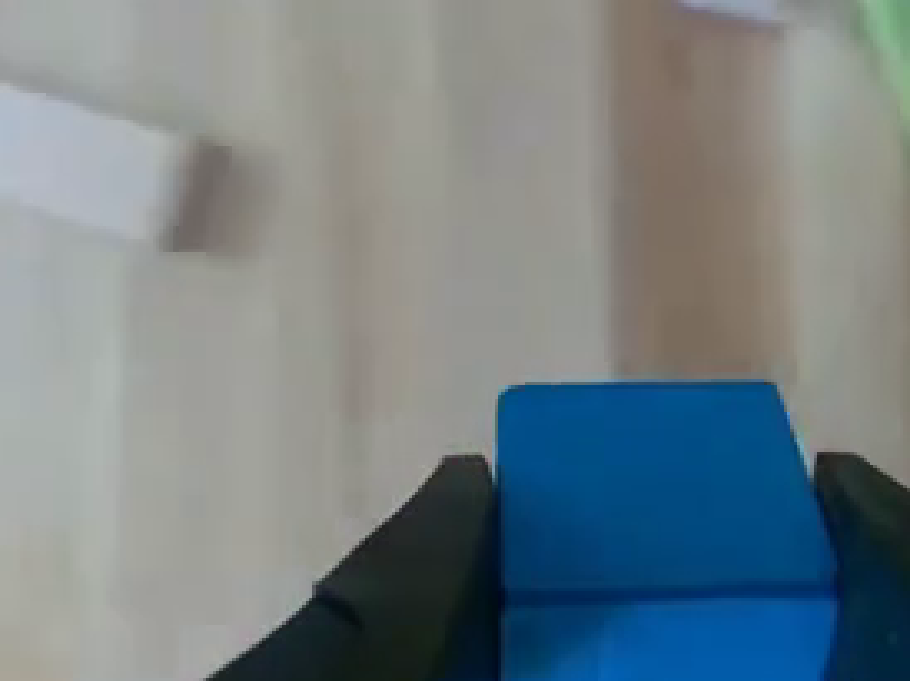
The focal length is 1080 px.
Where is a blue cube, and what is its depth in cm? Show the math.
Pixel: (655, 579)
Edges: (503, 586), (831, 586)
Span in the image = 831 - 503 = 328 px
Actual span ≈ 2.8 cm
Distance from the camera = focal length · actual span / span in the image = 1080 · 2.8 / 328 = 9.2 cm
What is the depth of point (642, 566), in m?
0.091
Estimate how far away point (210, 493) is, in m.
0.287
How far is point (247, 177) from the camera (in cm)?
29.0
